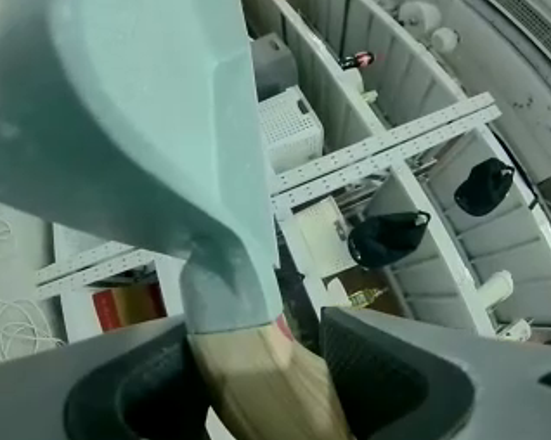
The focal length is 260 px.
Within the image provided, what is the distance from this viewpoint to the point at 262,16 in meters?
1.32

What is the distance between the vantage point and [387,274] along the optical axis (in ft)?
4.21

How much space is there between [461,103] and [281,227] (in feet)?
2.81

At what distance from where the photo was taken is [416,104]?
3.727 ft

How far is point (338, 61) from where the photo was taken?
97.1cm

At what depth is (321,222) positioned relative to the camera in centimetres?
83.5

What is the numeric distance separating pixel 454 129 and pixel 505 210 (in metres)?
0.40

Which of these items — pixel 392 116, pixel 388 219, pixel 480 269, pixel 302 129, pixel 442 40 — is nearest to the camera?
pixel 388 219

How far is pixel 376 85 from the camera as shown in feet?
4.51

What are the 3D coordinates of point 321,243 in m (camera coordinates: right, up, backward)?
(0.144, -0.075, -0.823)

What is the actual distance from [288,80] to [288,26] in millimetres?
448

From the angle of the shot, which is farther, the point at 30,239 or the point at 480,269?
the point at 480,269

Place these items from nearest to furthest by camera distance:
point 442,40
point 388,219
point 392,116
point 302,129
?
point 388,219 < point 302,129 < point 442,40 < point 392,116

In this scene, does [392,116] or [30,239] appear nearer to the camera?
[30,239]

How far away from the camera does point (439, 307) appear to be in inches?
36.35

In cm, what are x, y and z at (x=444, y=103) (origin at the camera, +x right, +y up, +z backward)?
(74.5, 49.0, -96.0)

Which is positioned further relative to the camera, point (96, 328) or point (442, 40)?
point (442, 40)

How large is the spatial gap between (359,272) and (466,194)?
71.3cm

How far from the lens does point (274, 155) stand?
86.6 cm

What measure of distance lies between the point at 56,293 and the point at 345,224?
3.424 feet

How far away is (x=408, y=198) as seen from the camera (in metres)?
0.80

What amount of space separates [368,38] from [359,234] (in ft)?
3.87

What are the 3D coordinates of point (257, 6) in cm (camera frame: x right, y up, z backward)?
(-10.5, 131.7, -129.7)
